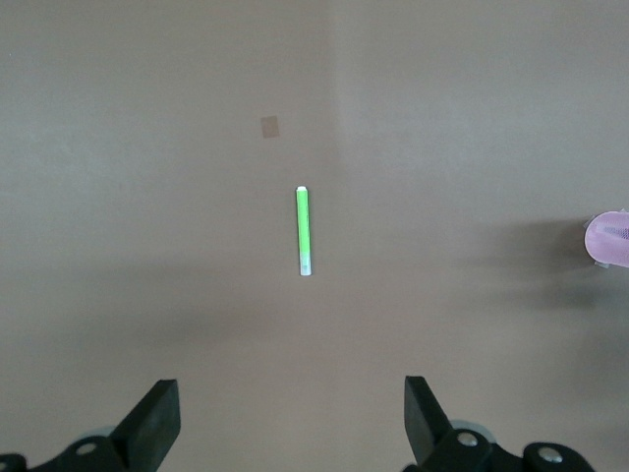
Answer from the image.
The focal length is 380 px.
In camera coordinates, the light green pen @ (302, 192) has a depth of five hundred fifty-nine millimetres.
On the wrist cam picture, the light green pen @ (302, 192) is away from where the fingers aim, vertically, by ninety-seven millimetres up.
